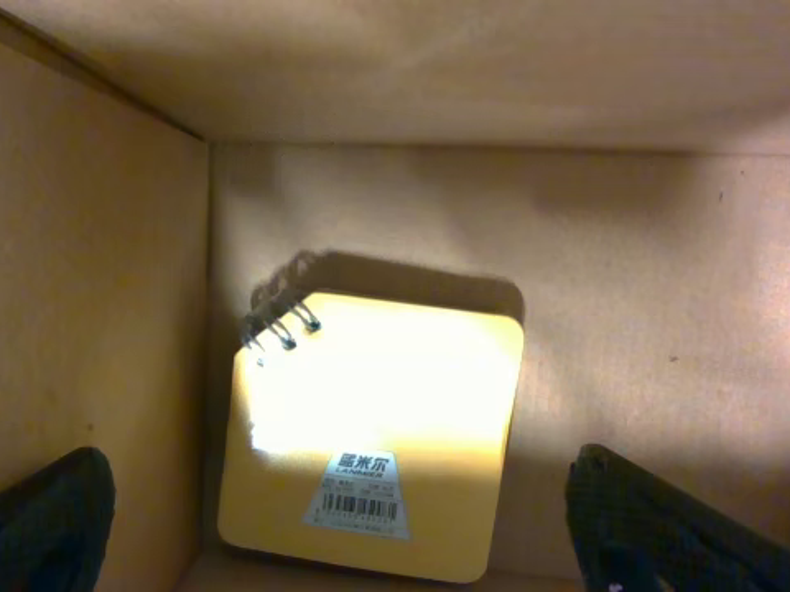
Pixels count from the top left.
Up-down offset from the TCP line to the box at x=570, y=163, per the wrist camera? Answer in a sentence. Relative to where the jaws point in the wrist view, the box is 42 mm up.
What's the forward offset of the yellow spiral notebook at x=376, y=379 from the fingertips along the tool axis? Answer in a sentence. Depth-wise, along the approach, the yellow spiral notebook lies in front of the fingers by 54 mm.
How far in front of the end effector tip, along its axis, is the box? Answer in a sentence. Only counting the approach direction, the box is forward of the fingertip plane by 82 mm.
What's the sideways correction so the jaws line up with the yellow spiral notebook? Answer in a sentence. The TCP must translate sideways to align with the yellow spiral notebook, by 12 mm to the right.
Which way is the box, left or right of the gripper jaws? Answer in a sentence. The lateral correction needed for the box is to the right.
